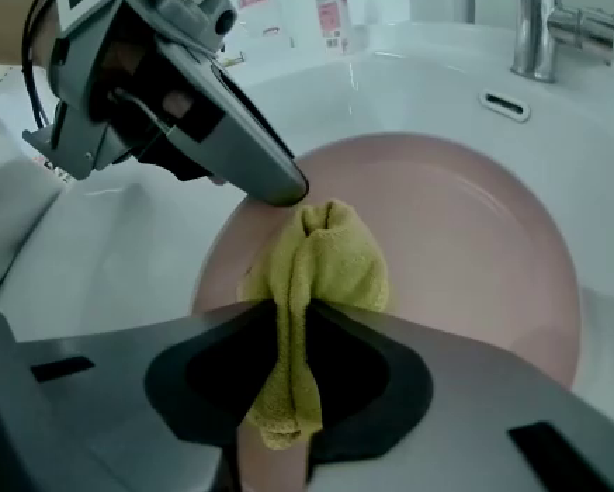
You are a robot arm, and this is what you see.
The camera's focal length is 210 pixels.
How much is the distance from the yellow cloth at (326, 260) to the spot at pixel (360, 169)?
66 millimeters
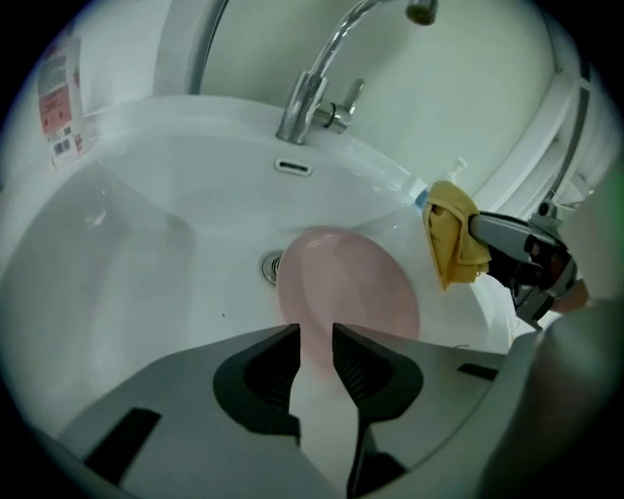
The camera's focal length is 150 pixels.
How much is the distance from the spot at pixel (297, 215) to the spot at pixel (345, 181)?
100 millimeters
